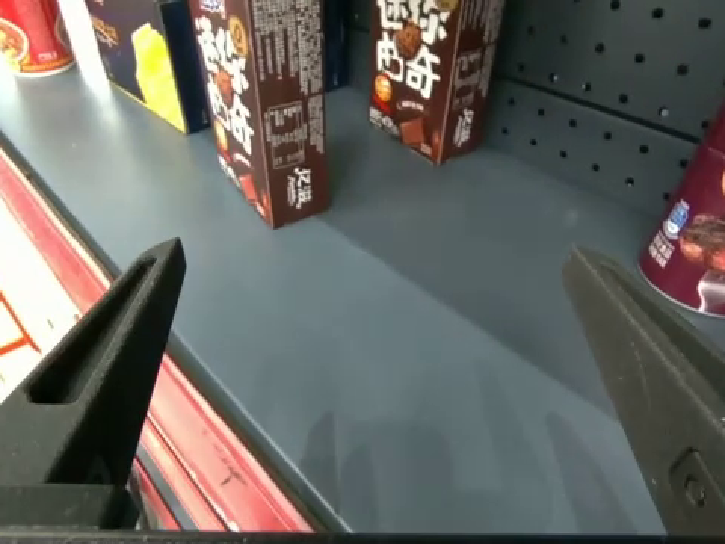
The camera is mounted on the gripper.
Question: The grey metal shelf at [435, 348] is how far from the camera? Report lengths in cm.
Answer: 26.0cm

Question: How far is the surface at [446, 191] from the grey metal shelf at [435, 348]? Report lengths in cm.
Answer: 14.3cm

Question: I'd like the distance from the camera to the surface at [618, 464]. Report lengths in cm.
Answer: 22.2cm

Question: How far apart, point to point, are the surface at [482, 334] and the surface at [441, 206]? Report lengths in cm.
Answer: 11.4cm

Question: camera to the surface at [441, 206] distance pls
Report lengths in cm.
Answer: 34.9cm

Question: What depth would a depth sensor at the camera report for the surface at [384, 437]? Report lengths in cm.
Answer: 22.4cm

Question: What's the distance between the surface at [508, 77] and the surface at [618, 464]? Report lengths in cm.
Answer: 29.6cm

Question: Find the real distance, not the image one, between the surface at [384, 437] and the surface at [630, 485]. Report lengths in cm.
Answer: 10.8cm

